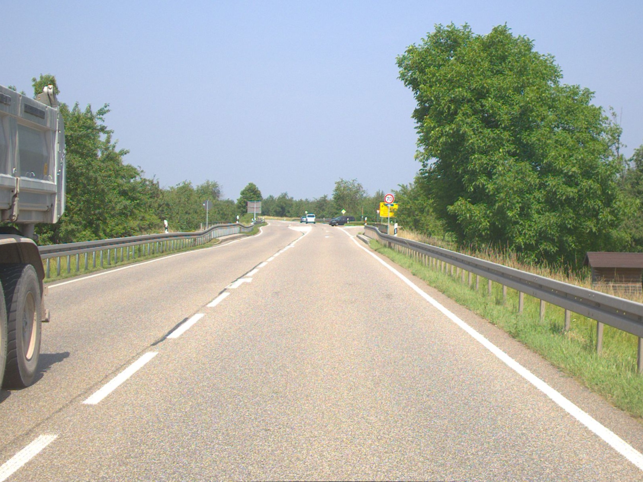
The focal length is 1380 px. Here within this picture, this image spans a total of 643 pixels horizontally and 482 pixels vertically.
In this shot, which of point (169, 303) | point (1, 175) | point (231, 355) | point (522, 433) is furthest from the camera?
point (169, 303)

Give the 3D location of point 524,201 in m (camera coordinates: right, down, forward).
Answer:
(7.80, -1.53, 52.79)

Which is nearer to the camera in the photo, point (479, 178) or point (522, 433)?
point (522, 433)

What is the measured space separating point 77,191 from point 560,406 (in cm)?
529

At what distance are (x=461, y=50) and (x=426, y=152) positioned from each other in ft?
17.1

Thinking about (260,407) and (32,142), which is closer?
(260,407)

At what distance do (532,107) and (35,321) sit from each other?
43551 millimetres

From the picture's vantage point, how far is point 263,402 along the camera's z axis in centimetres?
1117

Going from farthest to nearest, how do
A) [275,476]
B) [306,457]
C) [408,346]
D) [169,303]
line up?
[169,303] > [408,346] > [306,457] > [275,476]

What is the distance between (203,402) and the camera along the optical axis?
36.7 ft

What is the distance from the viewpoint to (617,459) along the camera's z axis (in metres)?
8.75

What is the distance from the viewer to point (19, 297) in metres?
11.2

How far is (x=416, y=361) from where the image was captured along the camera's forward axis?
1435cm

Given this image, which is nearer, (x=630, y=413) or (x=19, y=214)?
(x=630, y=413)

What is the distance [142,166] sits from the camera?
206 feet

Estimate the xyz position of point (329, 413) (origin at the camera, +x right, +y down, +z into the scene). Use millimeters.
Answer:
(65, 1314, 10544)

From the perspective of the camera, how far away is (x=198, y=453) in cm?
880

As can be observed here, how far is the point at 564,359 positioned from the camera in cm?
1435

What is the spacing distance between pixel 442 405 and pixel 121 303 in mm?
12759

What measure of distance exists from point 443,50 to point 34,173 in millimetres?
47318

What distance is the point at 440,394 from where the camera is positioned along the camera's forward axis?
11779mm

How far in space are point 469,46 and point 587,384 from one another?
1775 inches

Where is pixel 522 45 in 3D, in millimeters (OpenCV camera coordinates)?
(8314, -8031, 56863)
